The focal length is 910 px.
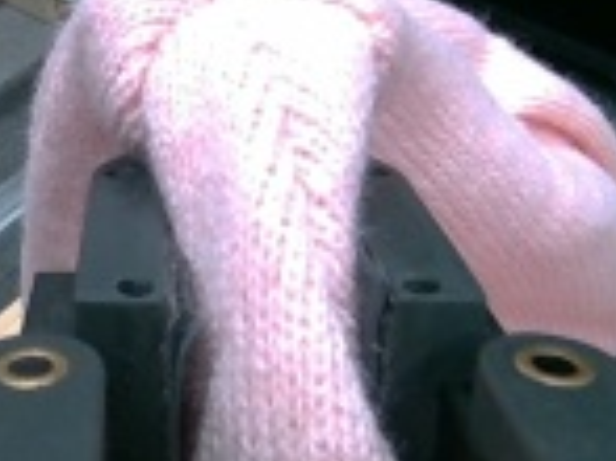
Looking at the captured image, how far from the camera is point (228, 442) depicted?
8.4 cm

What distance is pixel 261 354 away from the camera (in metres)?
0.086

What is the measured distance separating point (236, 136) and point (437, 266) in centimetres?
2.3

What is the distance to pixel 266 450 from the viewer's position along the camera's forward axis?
0.274ft

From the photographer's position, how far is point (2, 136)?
1.513m

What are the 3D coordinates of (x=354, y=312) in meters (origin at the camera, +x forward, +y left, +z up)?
(0.090, -0.004, -0.008)

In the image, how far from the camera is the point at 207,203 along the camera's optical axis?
9.1 centimetres

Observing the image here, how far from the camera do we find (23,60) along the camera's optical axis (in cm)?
165.2

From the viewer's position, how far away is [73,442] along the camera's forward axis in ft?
0.210

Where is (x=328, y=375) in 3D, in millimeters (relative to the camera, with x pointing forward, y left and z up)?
(86, -1, -13)

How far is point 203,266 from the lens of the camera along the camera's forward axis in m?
0.090

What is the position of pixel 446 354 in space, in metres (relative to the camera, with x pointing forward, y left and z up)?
(0.085, -0.012, -0.011)

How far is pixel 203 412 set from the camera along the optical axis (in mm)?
86
